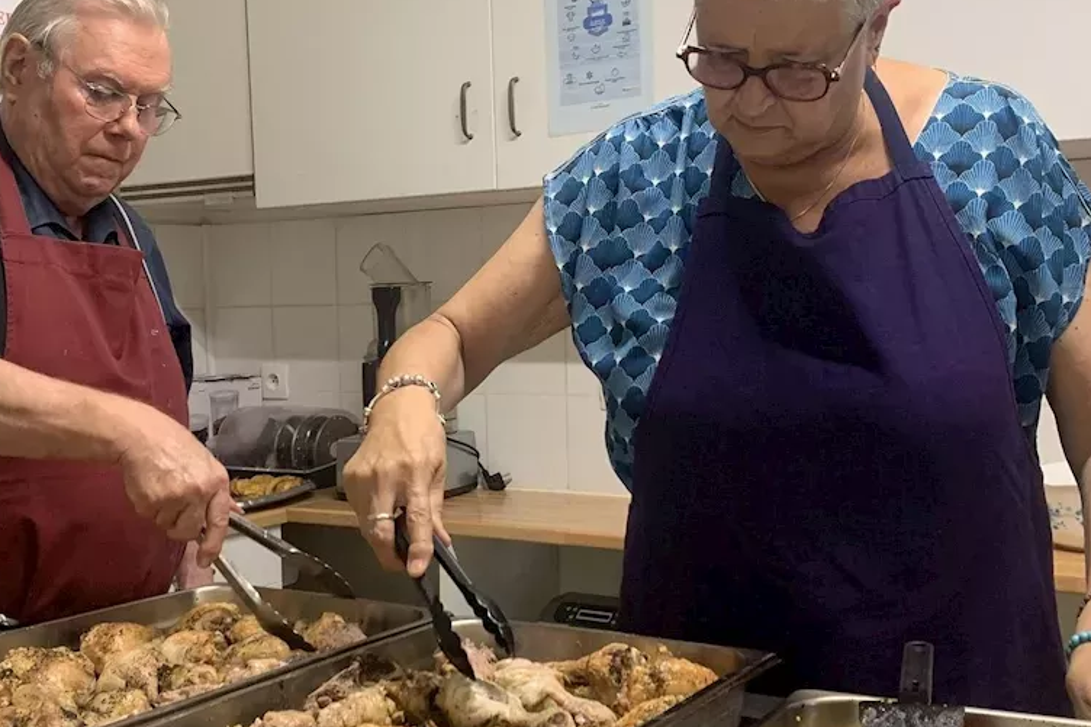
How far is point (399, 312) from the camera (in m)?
3.48
